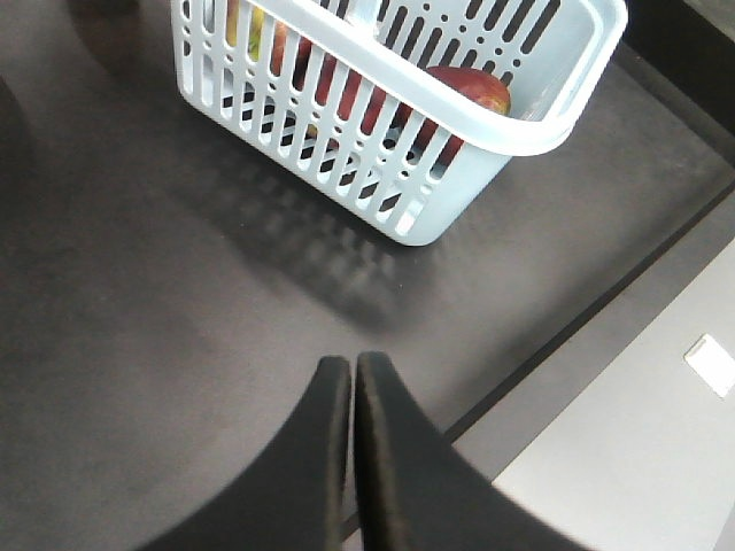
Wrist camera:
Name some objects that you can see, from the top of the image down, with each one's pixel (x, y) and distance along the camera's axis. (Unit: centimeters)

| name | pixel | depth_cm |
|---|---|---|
| red apple | [257, 17] | 32.5 |
| red apple | [486, 90] | 40.7 |
| red apple | [349, 91] | 32.6 |
| white plastic basket | [351, 109] | 31.7 |

